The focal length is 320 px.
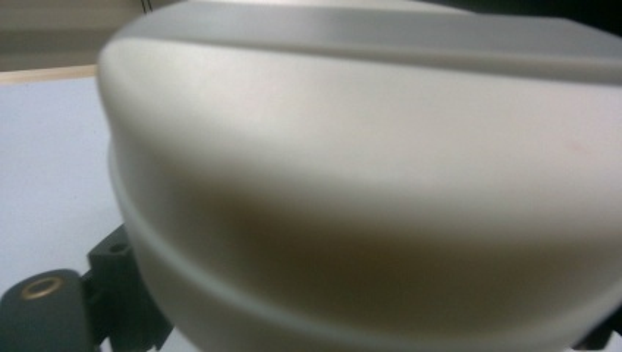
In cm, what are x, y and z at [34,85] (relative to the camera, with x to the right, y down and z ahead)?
(-24.4, -8.0, 27.8)

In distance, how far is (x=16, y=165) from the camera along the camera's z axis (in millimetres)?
198

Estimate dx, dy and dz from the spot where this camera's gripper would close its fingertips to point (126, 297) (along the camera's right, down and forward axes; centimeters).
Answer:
(-3.9, 1.2, -6.4)

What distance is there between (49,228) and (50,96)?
0.542ft

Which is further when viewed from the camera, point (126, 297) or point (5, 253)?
point (5, 253)

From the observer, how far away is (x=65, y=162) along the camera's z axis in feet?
0.67

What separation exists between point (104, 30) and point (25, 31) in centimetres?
22.3

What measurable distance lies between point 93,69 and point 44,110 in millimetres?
141

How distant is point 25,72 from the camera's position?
1.132ft

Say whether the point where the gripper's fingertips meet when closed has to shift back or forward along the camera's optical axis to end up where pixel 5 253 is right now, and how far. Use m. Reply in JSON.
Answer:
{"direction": "forward", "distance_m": 0.036}

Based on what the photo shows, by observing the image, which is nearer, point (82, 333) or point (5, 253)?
point (82, 333)

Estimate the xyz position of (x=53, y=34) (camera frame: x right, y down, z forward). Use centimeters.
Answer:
(-88.0, -48.5, 107.9)

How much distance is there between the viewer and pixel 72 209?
0.568 ft

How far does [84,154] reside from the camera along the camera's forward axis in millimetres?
210

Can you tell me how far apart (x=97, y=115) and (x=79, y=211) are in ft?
0.37

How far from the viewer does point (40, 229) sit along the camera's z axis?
0.16m

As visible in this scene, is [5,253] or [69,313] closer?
[69,313]

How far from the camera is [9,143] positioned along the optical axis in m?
0.21

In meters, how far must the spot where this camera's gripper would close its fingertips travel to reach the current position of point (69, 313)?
0.08

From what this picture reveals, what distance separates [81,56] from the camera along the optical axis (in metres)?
1.16

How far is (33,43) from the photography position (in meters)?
1.06

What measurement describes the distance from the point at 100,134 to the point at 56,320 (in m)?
0.23

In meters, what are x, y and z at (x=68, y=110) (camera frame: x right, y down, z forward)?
(-0.194, -0.052, 0.252)

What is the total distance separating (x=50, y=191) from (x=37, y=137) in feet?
0.22
